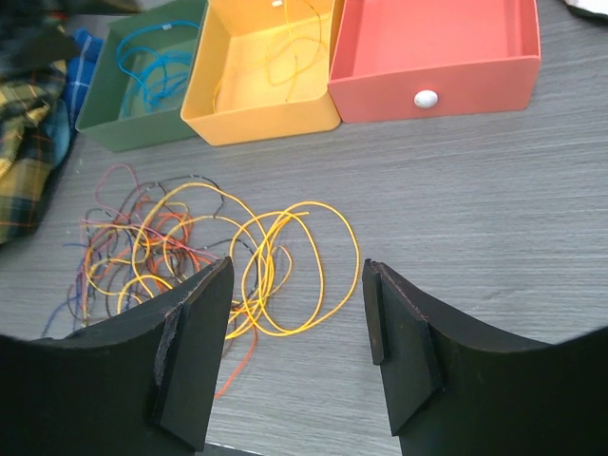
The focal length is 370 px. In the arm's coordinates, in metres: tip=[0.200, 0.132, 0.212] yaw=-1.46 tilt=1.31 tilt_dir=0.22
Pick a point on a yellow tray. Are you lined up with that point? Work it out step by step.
Yellow tray: pixel (260, 71)
Going straight down, the gripper lands at: (388, 337)
Gap right in the image ≈ -0.140 m
Gap up in the image ≈ 0.350 m
Image right, in the arm's axes = (cos(yaw), sin(yaw)) = (cos(-1.46), sin(-1.46)) = (0.111, -0.994)
Image up, in the arm's axes = (-sin(yaw), cos(yaw)) = (0.994, 0.111)
Move = gap right · image right + gap up · image up = -0.140 · (0.111, -0.994) + 0.350 · (0.994, 0.111) = (0.332, 0.178) m
New position = tip + move = (0.200, 0.132) + (0.332, 0.178) = (0.532, 0.310) m
Length of the move = √(0.332² + 0.178²) = 0.377 m
Lined up (within 0.02 m)? 0.377 ≥ 0.02, so no
